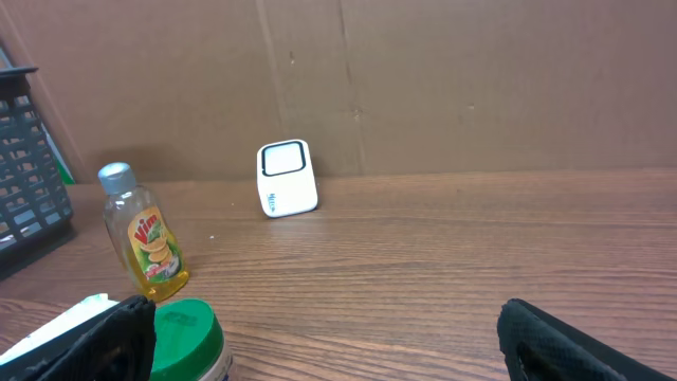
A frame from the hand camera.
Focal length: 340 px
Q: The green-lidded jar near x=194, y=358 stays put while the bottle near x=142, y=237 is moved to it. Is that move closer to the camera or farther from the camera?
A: closer
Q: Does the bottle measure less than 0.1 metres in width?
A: yes
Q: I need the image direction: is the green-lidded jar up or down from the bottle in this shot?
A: down
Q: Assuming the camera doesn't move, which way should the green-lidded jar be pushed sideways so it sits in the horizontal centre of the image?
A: right
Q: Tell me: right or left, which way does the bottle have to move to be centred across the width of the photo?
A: right
